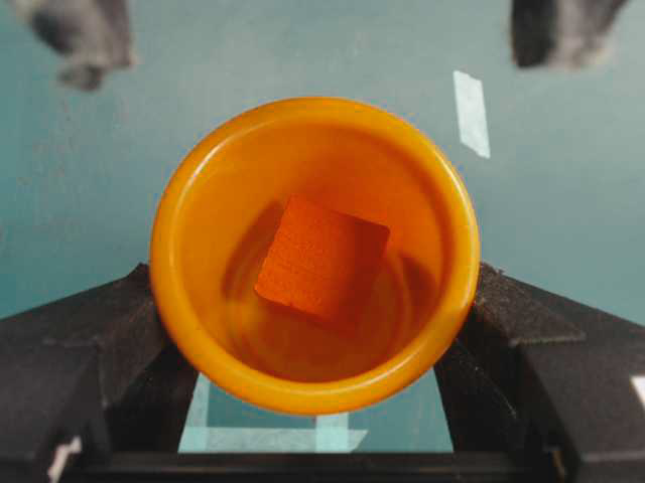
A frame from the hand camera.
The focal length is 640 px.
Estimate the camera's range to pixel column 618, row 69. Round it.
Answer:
0.29 m
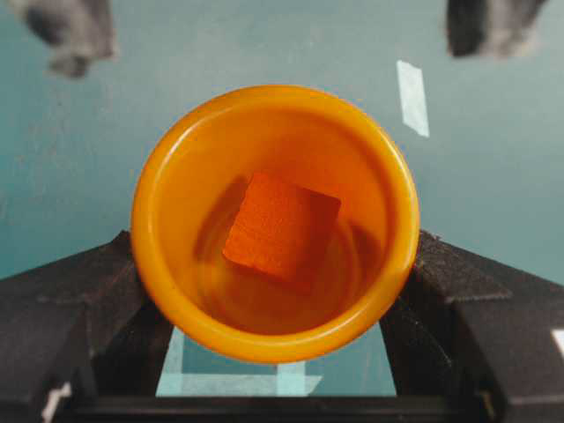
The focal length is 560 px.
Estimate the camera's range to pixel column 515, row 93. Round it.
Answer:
0.28 m
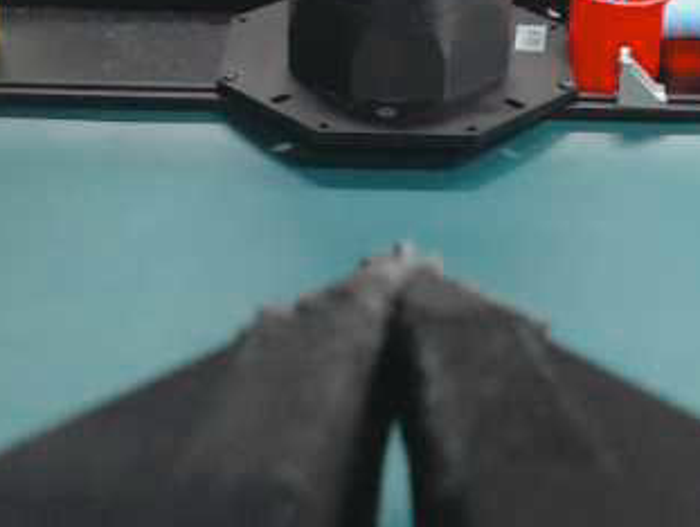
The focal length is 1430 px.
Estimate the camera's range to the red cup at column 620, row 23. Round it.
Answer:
0.58 m
